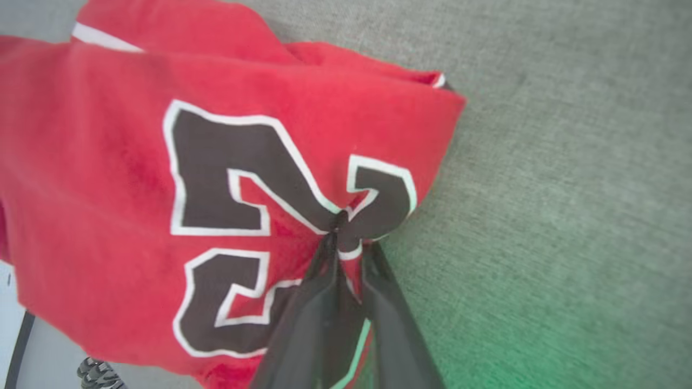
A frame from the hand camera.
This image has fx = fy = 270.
[request] In terms of depth, which comes first from the camera: the point at (65, 21) or the point at (433, 236)?
[reply] That's the point at (433, 236).
